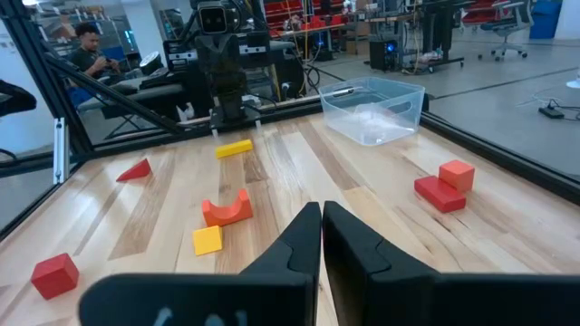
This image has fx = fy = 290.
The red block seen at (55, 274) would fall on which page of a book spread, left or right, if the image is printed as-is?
left
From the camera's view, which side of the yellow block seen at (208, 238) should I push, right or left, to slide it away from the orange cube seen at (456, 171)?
right
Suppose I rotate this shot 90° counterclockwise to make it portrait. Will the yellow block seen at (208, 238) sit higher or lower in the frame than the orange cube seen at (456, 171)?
lower
